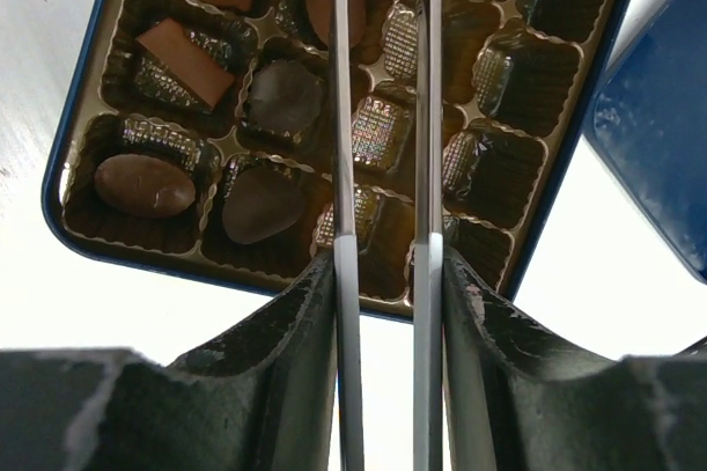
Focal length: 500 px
To drag the gold gridded insert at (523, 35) toward the middle of the image, which side of it do you hold, left or right?
left
Would someone who claims the gold gridded insert lies right of the image centre be mistaken?
no
